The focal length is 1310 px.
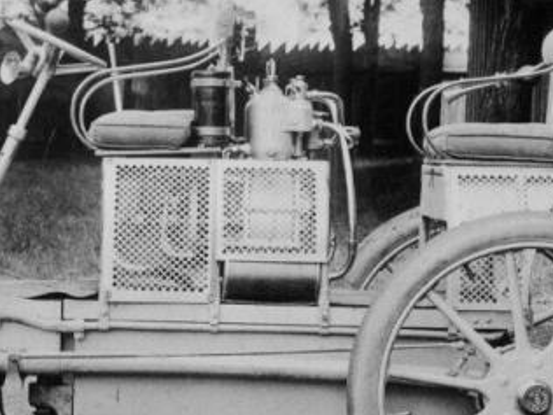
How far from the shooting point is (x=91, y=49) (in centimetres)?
1348

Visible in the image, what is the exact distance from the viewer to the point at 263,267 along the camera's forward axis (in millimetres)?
3984

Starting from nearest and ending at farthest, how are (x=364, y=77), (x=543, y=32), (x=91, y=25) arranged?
(x=543, y=32) → (x=91, y=25) → (x=364, y=77)

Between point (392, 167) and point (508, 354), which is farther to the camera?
point (392, 167)

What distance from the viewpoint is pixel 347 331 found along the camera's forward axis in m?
4.01

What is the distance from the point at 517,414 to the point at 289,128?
109 centimetres

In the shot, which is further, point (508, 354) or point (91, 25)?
point (91, 25)

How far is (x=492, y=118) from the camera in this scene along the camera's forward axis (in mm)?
9929

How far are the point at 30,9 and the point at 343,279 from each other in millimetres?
8101

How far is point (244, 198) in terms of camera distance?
3977mm

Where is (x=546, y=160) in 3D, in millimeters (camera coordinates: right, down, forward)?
(833, -146, 4090)

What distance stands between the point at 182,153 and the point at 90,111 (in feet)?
32.3

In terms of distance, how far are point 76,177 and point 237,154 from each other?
810 centimetres

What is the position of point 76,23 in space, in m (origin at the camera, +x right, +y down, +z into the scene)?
(-1.97, -1.81, 12.79)

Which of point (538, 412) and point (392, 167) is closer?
point (538, 412)

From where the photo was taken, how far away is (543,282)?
842 cm

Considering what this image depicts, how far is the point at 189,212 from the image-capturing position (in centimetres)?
401

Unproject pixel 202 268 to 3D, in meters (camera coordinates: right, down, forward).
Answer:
(-0.23, 0.19, 4.01)

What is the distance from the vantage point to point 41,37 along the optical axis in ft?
13.8

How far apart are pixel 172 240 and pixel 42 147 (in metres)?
9.32

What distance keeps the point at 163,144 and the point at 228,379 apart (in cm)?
74

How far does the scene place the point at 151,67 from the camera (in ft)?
13.9

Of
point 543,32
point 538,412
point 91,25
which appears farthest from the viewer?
point 91,25
